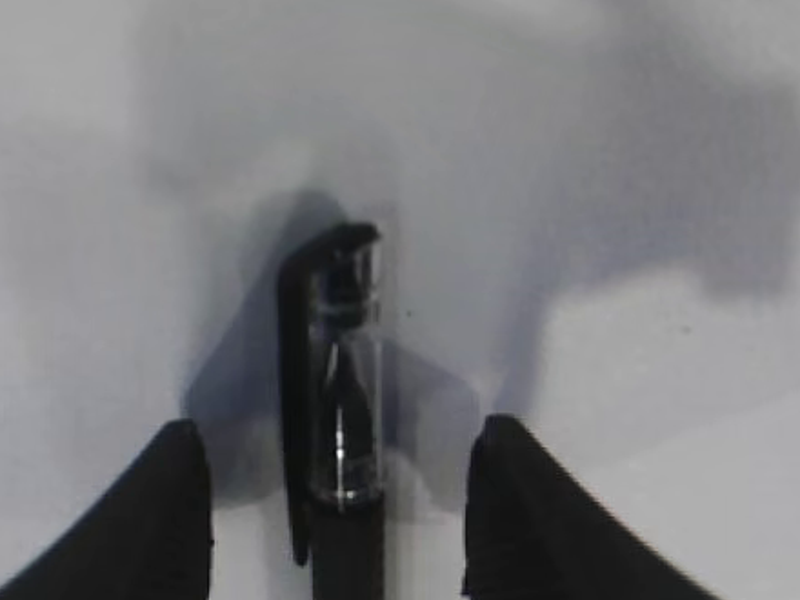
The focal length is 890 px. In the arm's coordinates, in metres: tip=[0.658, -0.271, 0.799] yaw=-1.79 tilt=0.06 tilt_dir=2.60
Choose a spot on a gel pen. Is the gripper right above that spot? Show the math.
Gel pen: pixel (342, 459)
Where the gripper would land: (333, 445)
Gap right in the picture ≈ 0.002 m
Gap up in the picture ≈ 0.002 m
Picture right, in the arm's axes = (cos(yaw), sin(yaw)) = (cos(-1.79), sin(-1.79)) = (-0.217, -0.976)
Picture up, in the arm's axes = (-sin(yaw), cos(yaw)) = (0.976, -0.217)
Move = gap right × picture right + gap up × picture up = 0.002 × (-0.217, -0.976) + 0.002 × (0.976, -0.217) = (0.002, -0.002) m
Goal = tip + move = (0.658, -0.271) + (0.002, -0.002) = (0.660, -0.273) m
Distance to move = √(0.002² + (-0.002)²) = 0.003 m
Lined up (within 0.02 m)? 0.003 < 0.02, so yes
